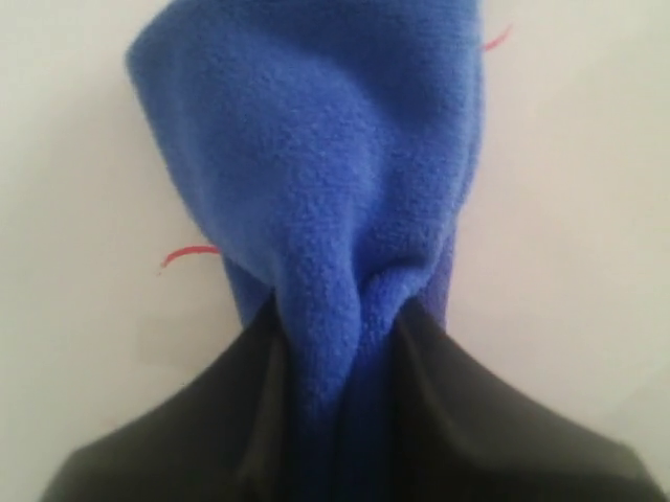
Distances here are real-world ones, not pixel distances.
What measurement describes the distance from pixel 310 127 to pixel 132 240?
7.3 centimetres

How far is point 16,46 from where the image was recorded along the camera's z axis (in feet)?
0.481

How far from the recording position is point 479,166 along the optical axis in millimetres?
143

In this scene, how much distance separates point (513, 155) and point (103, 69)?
117mm

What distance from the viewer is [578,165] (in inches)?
5.63

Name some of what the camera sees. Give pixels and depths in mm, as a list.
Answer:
- marker (192, 250): 146 mm
- blue cloth (326, 188): 100 mm

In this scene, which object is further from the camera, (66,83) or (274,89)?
(66,83)

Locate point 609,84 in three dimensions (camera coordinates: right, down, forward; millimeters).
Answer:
(76, -40, 143)

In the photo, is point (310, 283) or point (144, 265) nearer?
point (310, 283)

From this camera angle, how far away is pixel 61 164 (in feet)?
0.481

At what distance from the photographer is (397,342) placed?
0.096 metres

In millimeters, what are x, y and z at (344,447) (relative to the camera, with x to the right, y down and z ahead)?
(2, 42, 98)

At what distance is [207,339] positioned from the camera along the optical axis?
0.146 metres

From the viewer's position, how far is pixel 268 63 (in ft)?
0.344

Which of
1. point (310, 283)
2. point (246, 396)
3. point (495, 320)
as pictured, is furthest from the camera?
point (495, 320)

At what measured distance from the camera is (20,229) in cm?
14.6

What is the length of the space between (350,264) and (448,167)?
0.096 ft
